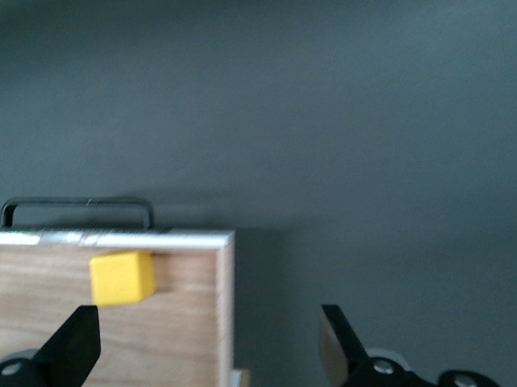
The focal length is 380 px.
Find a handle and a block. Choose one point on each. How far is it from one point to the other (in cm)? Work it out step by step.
Handle: at (78, 201), depth: about 50.9 cm
Block: at (122, 278), depth: about 38.0 cm
Offset in the image plane: about 12.1 cm
Depth offset = 50.9 - 38.0 = 12.9 cm
Straight-line distance = sqrt(offset in the image plane^2 + depth offset^2) = sqrt(12.1^2 + 12.9^2) = 17.7 cm
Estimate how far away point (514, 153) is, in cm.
46.0
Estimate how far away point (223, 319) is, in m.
0.374
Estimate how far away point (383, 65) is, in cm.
46.4
